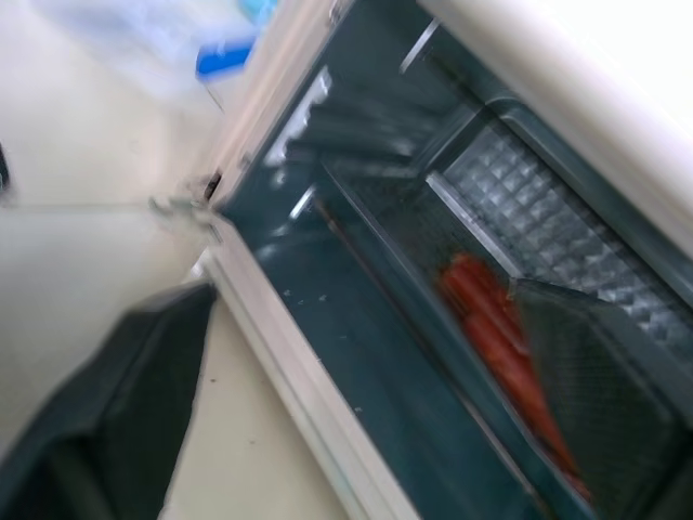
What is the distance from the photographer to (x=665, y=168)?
0.345 feet

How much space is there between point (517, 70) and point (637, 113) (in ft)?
0.113

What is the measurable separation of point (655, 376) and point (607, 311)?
0.014m

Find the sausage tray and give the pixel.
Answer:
(510, 324)

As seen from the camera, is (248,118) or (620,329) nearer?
(620,329)

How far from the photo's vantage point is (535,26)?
0.374 ft

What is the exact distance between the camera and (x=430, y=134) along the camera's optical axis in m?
0.363

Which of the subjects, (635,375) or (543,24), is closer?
(635,375)

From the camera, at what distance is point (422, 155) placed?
1.225ft

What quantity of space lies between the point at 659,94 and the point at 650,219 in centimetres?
3.3

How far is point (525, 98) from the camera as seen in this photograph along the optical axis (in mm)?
128

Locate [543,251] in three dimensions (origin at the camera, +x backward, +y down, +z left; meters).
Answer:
(-0.349, -0.006, -0.166)

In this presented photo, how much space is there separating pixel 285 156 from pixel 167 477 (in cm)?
19.2

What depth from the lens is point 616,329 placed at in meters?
0.068

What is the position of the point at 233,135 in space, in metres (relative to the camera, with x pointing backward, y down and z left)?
(-0.222, -0.064, 0.056)

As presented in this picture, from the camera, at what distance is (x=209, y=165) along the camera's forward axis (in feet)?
0.763

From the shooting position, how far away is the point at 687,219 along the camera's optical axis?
0.107m

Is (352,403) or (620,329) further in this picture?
(352,403)
